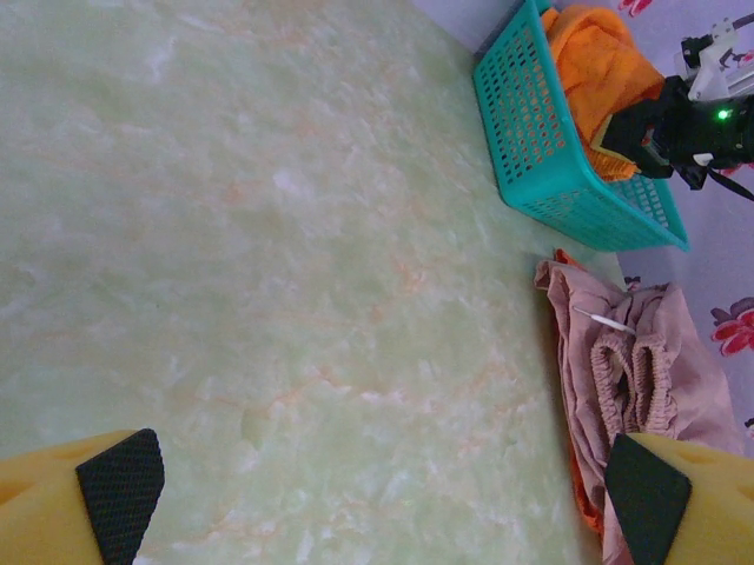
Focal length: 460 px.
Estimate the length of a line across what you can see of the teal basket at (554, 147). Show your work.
Real size ≈ 32.3 cm
Edges: (491, 46), (621, 250)
Apparent size = √((621 − 491)² + (250 − 46)²) = 242 px
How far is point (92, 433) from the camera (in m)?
0.18
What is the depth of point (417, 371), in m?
0.33
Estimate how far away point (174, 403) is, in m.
0.21
